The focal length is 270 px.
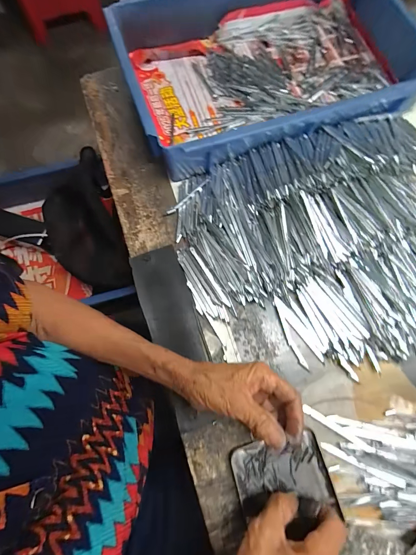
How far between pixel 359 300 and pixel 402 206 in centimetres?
15.5

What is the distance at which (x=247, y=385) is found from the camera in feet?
0.84

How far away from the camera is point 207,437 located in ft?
1.01

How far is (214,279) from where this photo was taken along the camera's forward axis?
0.34 metres

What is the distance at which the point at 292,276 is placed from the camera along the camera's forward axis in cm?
33.3

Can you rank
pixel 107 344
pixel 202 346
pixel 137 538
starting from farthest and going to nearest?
pixel 137 538 → pixel 202 346 → pixel 107 344

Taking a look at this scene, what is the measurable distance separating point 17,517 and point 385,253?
0.43 meters

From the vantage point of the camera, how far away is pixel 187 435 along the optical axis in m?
0.31

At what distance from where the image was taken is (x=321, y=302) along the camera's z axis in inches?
13.21

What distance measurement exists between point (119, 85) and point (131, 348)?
448 mm

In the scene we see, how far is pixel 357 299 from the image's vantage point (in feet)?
1.07

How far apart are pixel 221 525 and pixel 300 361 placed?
18.8cm

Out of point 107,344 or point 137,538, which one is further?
point 137,538

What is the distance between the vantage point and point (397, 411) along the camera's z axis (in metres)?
0.31

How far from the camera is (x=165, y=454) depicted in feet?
1.31

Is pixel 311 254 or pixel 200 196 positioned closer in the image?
pixel 311 254

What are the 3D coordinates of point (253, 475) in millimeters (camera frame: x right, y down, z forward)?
(49, 212, 294)

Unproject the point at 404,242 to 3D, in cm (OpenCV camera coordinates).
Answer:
(25.9, -4.6, 34.8)

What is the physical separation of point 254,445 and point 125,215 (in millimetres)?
330

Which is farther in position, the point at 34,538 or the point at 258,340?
the point at 258,340

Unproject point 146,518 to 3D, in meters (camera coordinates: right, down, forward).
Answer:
(-0.082, 0.320, 0.369)

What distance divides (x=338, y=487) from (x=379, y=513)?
4.8cm

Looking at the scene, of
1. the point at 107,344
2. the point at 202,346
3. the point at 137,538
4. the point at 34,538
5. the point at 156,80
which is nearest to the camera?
the point at 34,538
